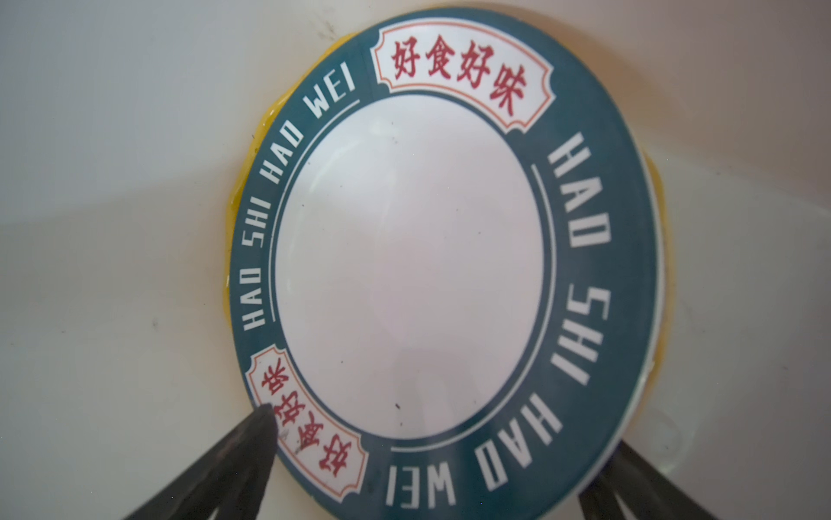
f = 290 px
For a straight-on approach to the lettered plate seen at (413,270), what lateral and vertical repositioning does the gripper need first, in cm? Answer: 0.0 to the left; 2.7 up
